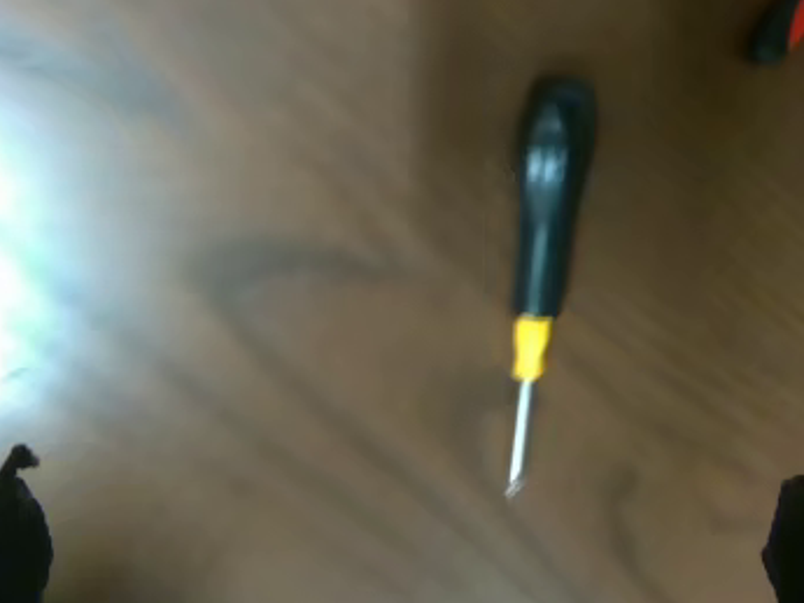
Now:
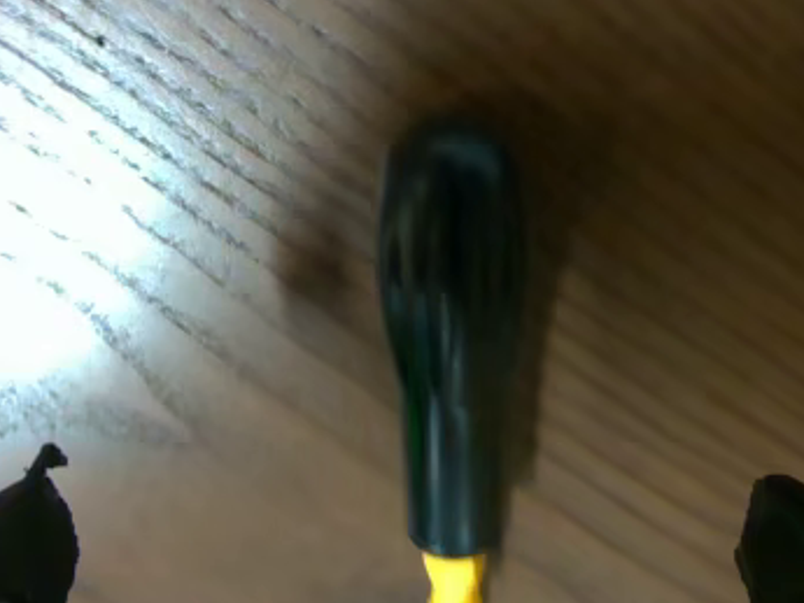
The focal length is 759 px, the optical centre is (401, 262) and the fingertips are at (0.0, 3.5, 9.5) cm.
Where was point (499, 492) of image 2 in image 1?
[564, 281]
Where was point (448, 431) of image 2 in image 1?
[548, 241]
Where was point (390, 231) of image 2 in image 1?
[530, 133]
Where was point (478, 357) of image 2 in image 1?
[564, 195]
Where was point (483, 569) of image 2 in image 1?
[549, 334]
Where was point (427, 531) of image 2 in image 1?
[527, 299]
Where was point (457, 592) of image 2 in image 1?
[536, 349]
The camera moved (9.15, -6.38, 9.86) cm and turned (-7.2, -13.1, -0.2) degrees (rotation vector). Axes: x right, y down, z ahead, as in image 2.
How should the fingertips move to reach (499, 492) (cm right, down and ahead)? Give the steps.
Match in image 1: (564, 281)
Lens distortion: small
Corrected for the turn = (564, 281) rotated by (7.2, 13.1, 0.2) degrees = (760, 184)
Disparity in y = 184 - 492 = -308 px
Pixels from centre = 184 - 262 = -78 px
Depth = (focal length * move down - pixels from centre * move ahead) / disparity = (759 * (-6.38) - (-78) * 9.86) / (-308) = (-4842.42 - (-769.08)) / (-308) = -4073.34 / (-308) = 13.2 cm
Right of the camera = (x - centre x) * depth / focal length = (499 - 401) * 13.2 / 759 = 1.7 cm
Down from the camera = (y - centre y) * depth / focal length = (492 - 262) * 13.2 / 759 = 4.0 cm
Offset = (right, down, depth) - fingertips = (1.7, 4.0, 13.2) - (0.0, 3.5, 9.5) = (1.7, 0.5, 3.7) cm
Between the fingers? no
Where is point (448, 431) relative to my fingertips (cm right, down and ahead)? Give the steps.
Match in image 1: (548, 241)
Lens distortion: small
Corrected for the turn = (548, 241) rotated by (7.2, 13.1, 0.2) degrees = (743, 140)
Disparity in x = 743 - 448 = 295 px
Pixels from centre = 743 - 401 = 342 px
Depth = (focal length * move right - pixels from centre * move ahead) / disparity = (759 * 9.15 - 342 * 9.86) / 295 = (6944.85 - 3372.12) / 295 = 3572.73 / 295 = 12.1 cm
Right of the camera = (x - centre x) * depth / focal length = (448 - 401) * 12.1 / 759 = 0.7 cm
Down from the camera = (y - centre y) * depth / focal length = (431 - 262) * 12.1 / 759 = 2.7 cm
Offset = (right, down, depth) - fingertips = (0.7, 2.7, 12.1) - (0.0, 3.5, 9.5) = (0.7, -0.8, 2.6) cm
Between the fingers? no
